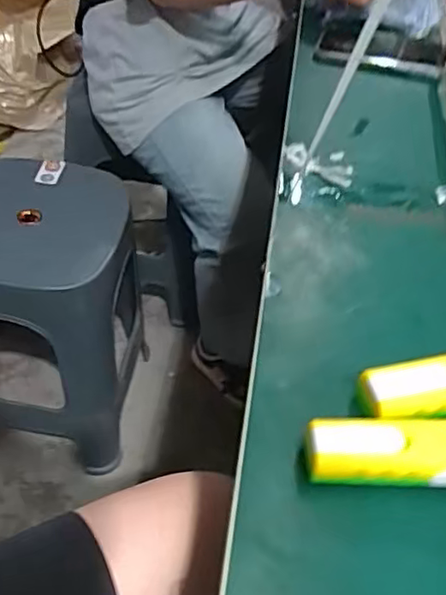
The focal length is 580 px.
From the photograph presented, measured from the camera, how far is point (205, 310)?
4.158 feet

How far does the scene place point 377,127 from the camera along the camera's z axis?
0.80 metres

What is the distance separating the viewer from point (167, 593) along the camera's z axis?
1.570 ft

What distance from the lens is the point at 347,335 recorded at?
52.9 centimetres

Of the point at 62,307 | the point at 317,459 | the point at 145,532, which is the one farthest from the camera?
the point at 62,307

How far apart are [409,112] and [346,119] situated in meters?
0.12

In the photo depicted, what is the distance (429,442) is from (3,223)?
801mm

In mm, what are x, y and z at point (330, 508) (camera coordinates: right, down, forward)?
(74, 149, 408)

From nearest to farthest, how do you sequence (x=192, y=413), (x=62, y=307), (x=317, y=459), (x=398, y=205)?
(x=317, y=459) < (x=398, y=205) < (x=62, y=307) < (x=192, y=413)

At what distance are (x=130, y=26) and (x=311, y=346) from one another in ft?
2.62

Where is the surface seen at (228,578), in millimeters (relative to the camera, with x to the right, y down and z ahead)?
(5, 183, 360)

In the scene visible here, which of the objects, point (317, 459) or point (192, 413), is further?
point (192, 413)

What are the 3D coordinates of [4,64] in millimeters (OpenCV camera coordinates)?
(-743, -760, 2056)

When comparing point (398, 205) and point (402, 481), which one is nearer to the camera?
point (402, 481)

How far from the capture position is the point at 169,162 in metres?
1.11

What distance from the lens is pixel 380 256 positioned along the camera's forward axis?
611 millimetres

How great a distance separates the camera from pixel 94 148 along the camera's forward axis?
4.139 feet

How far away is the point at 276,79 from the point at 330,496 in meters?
1.01

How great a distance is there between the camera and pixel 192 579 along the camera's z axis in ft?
1.60

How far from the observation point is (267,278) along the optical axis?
0.58 meters

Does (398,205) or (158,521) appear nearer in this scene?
(158,521)

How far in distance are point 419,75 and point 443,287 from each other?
38.1 centimetres

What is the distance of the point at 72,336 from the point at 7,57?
1.45m
